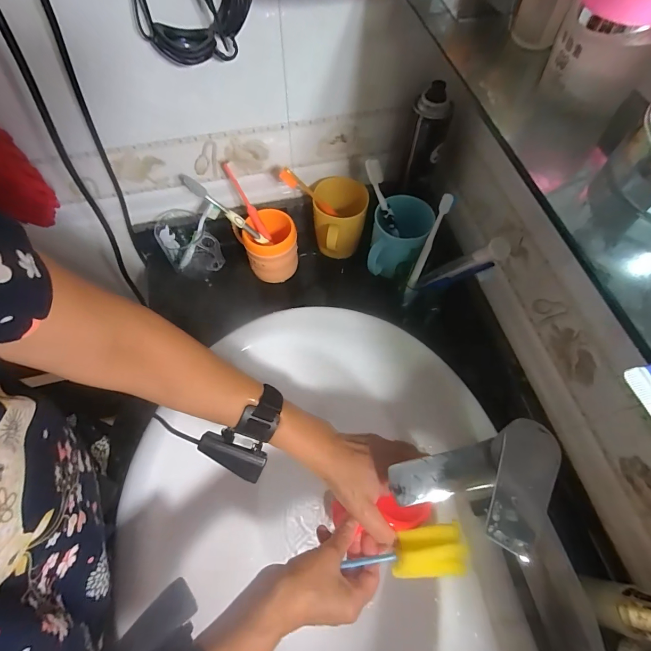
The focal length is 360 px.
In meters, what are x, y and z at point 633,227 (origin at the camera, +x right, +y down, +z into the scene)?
(0.170, -0.054, 0.200)

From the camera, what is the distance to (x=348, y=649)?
0.45 m

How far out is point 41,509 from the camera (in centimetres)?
22.4

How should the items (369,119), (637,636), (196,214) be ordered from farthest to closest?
(196,214) > (369,119) > (637,636)

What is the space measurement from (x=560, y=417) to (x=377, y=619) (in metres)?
0.35

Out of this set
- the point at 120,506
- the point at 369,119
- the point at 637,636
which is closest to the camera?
the point at 637,636

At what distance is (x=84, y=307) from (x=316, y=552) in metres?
0.28

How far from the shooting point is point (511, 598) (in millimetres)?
382

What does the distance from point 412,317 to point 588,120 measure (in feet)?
1.15

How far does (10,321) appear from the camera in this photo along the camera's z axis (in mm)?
211

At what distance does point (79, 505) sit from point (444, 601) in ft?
1.24

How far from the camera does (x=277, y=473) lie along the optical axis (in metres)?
0.56

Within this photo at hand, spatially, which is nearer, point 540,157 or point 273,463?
point 540,157

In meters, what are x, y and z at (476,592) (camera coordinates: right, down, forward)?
(0.164, 0.290, 0.394)

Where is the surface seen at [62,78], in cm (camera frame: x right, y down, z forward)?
(-26.4, -24.8, 36.3)

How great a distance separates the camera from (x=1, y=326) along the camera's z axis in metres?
0.21

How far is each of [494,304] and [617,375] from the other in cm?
15.9

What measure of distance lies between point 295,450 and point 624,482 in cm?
31.8

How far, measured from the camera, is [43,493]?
228mm

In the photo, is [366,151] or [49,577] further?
[366,151]

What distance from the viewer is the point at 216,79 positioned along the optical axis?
0.40m

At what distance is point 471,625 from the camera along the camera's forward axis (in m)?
0.38

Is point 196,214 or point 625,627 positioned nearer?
point 625,627
